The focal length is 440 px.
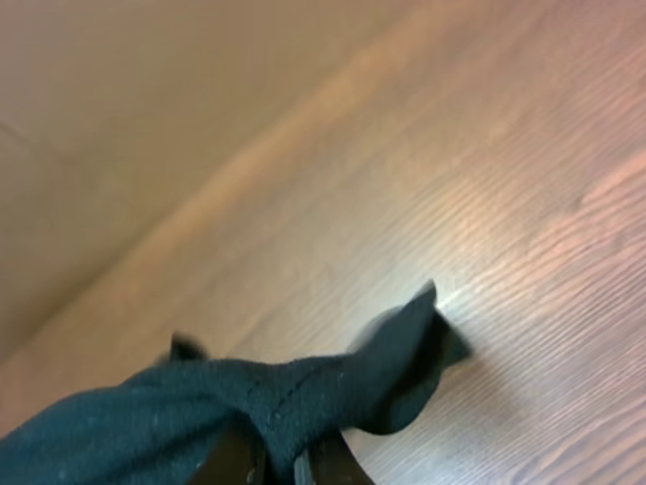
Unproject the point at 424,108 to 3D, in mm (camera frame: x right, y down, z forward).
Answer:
(131, -175, 584)

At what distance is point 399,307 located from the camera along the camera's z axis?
0.507 metres

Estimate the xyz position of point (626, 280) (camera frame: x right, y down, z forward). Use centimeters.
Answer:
(28.4, 3.6, 43.9)

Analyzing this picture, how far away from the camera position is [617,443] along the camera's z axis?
1.315ft

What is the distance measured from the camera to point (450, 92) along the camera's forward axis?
0.578 meters

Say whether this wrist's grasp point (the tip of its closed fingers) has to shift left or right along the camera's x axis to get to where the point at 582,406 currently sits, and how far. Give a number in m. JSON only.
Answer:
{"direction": "right", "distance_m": 0.243}

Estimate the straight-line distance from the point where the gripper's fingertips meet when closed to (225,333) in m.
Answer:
0.509

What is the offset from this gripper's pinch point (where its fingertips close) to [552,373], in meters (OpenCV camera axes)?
(0.226, 0.090, 0.340)

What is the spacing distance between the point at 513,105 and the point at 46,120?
0.547m

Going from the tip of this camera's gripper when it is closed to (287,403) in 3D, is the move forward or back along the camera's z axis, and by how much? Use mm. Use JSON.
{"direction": "back", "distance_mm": 17}

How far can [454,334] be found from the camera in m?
0.478

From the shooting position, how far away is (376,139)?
1.952ft

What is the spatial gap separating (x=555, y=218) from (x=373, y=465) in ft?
1.049

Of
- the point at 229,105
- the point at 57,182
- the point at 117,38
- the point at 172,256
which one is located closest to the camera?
the point at 117,38

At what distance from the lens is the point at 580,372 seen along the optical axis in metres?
0.427

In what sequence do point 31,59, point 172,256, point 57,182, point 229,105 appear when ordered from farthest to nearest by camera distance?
point 172,256 → point 229,105 → point 57,182 → point 31,59

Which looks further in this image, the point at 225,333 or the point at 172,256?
the point at 172,256

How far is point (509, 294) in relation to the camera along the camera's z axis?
472mm

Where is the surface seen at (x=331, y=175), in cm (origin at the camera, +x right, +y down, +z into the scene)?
(1.1, -9.1, 60.3)

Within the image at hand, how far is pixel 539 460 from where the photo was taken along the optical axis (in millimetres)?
415

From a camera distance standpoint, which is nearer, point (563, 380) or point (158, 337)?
point (563, 380)

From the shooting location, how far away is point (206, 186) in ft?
2.245

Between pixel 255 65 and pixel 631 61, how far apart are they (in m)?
0.437

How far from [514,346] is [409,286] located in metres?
0.121

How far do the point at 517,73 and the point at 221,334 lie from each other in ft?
1.634

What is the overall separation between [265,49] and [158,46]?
0.149 meters
